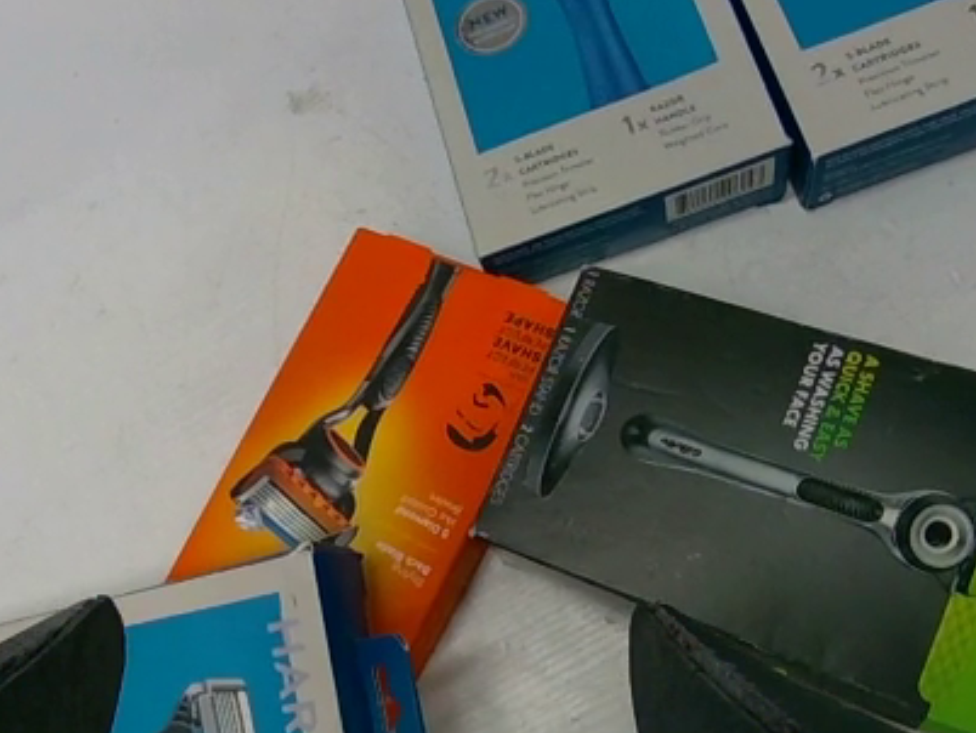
Query: Which side of the orange pack at (375, 442) needs a block so the lime-ended black pack at (952, 547) can't slide sideways into it, left or right, from the camera's view?
Result: right
Query: If the two objects switched spots, which would shift left in the camera's view, the lime-ended black pack at (952, 547) or the orange pack at (375, 442)?
Result: the lime-ended black pack
